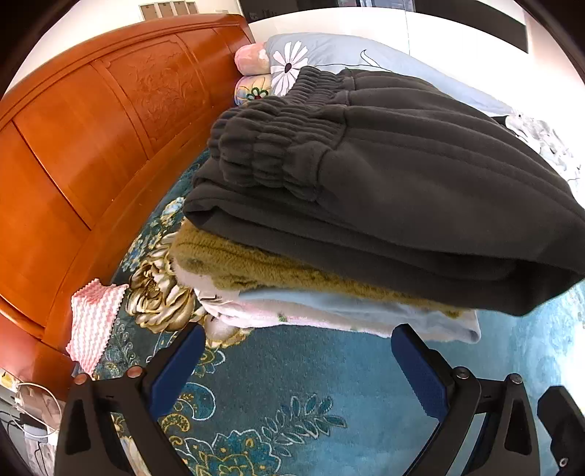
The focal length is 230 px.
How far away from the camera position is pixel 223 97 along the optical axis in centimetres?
68.8

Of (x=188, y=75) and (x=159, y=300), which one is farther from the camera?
(x=188, y=75)

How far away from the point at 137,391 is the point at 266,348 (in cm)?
23.4

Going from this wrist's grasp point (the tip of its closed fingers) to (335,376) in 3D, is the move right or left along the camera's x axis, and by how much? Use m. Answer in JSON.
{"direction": "right", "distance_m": 0.048}

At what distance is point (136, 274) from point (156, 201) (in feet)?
0.81

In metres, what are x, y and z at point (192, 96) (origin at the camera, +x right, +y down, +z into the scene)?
(-0.336, -0.521, 0.548)

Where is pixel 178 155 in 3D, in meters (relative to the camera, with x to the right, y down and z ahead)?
(-0.357, -0.305, 0.578)

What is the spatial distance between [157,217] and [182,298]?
282mm

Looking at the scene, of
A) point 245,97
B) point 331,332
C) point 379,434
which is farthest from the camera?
point 245,97

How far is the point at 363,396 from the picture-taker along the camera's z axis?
0.692ft

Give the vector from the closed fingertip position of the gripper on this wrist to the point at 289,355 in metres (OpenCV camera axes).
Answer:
(-0.007, 0.090, 0.128)

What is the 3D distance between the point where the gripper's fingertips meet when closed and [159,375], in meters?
0.09

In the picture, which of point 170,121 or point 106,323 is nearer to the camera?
point 106,323

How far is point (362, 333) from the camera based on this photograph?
258 mm

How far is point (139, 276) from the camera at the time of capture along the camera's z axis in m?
0.39

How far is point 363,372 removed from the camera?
8.99 inches

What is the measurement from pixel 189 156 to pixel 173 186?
126 mm

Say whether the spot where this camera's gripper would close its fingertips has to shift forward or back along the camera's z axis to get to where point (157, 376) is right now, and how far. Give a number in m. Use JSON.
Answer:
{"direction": "back", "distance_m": 0.072}

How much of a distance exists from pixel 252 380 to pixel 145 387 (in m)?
0.22

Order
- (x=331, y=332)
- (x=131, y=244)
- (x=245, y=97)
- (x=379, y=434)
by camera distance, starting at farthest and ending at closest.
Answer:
(x=245, y=97), (x=131, y=244), (x=331, y=332), (x=379, y=434)

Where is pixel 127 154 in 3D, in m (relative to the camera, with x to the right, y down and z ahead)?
(-0.423, -0.253, 0.411)

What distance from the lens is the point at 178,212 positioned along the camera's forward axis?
482 mm

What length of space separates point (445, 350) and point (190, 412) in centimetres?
34.4

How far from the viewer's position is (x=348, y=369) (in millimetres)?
235

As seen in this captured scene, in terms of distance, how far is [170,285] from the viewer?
1.186ft

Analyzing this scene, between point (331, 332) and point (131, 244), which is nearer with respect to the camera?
point (331, 332)

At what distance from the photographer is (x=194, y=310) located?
1.060ft
